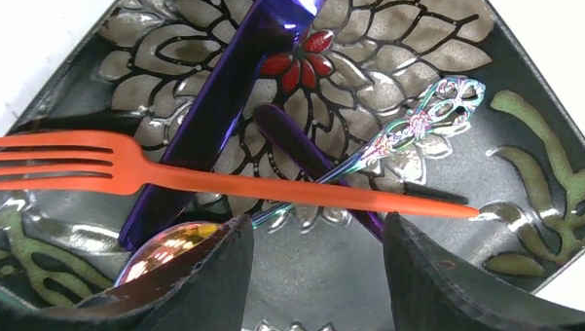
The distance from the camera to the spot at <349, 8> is fifteen centimetres.
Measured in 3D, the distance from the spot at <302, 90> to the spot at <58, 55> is nine centimetres.
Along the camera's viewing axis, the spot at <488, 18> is fourteen centimetres out.
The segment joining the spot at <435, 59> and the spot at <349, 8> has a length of four centimetres.
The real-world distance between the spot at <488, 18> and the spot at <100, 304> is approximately fourteen centimetres.
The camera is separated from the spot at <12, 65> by sixteen centimetres.
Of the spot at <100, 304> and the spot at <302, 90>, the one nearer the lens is the spot at <100, 304>.
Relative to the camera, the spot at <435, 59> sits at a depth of fifteen centimetres.
